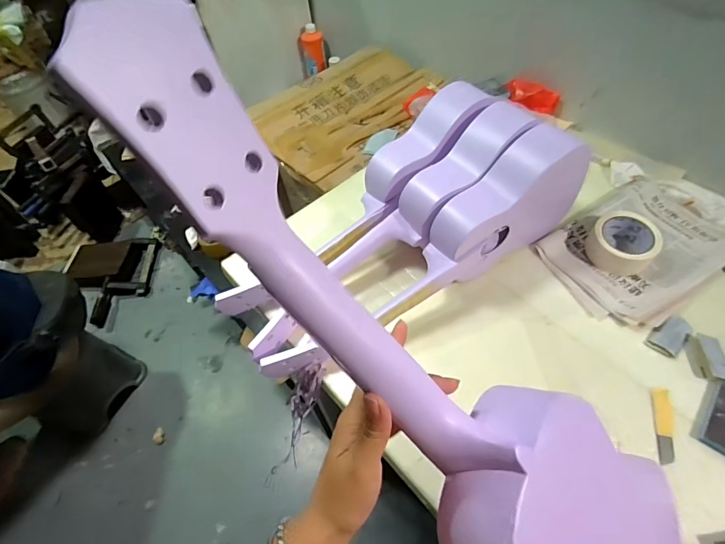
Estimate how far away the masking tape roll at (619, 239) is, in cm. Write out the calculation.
Opposite edges: (584, 243), (663, 243)
Physical size across the line of sight ≈ 13.1 cm
Apparent size = 663 - 584 = 79 px
Focal length ≈ 400 px
Distance from the camera = focal length · physical size / apparent size = 400 · 13.1 / 79 = 66.3 cm
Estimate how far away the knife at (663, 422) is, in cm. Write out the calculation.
Opposite edges: (660, 387), (669, 464)
Physical size across the line of sight ≈ 10.1 cm
Apparent size = √((669 - 660)² + (464 - 387)²) = 78 px
Distance from the camera = focal length · physical size / apparent size = 400 · 10.1 / 78 = 51.8 cm
